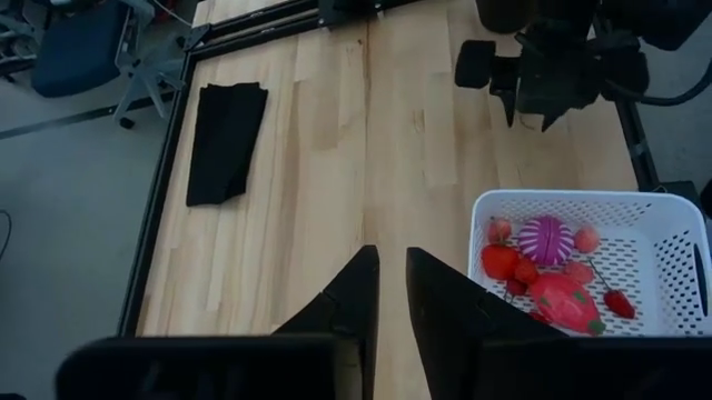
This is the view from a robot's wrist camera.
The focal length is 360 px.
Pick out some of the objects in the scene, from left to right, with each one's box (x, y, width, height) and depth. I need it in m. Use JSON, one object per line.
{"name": "blue office chair", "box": [31, 0, 151, 129], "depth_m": 1.665}
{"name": "black folded cloth", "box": [186, 82, 82, 125], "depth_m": 0.657}
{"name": "white plastic basket", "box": [468, 190, 244, 146], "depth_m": 0.385}
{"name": "red toy strawberry", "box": [481, 244, 39, 37], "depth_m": 0.406}
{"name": "pink toy fruit", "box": [487, 218, 25, 25], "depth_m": 0.434}
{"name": "red toy strawberry", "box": [514, 258, 26, 26], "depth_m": 0.389}
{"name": "purple striped ball", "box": [517, 216, 57, 50], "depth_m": 0.387}
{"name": "pink toy fruit", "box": [528, 273, 77, 63], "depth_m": 0.363}
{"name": "pink toy fruit", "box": [564, 261, 31, 23], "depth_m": 0.386}
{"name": "pink toy fruit", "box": [574, 226, 26, 27], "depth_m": 0.401}
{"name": "red toy strawberry", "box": [590, 259, 45, 60], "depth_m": 0.376}

